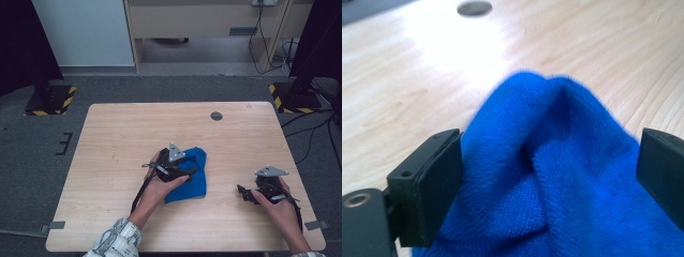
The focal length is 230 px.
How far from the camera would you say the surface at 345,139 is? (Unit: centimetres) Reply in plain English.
19.7 cm.
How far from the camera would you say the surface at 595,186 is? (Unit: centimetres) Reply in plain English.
14.8 cm.
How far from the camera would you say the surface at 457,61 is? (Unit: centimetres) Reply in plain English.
25.5 cm.
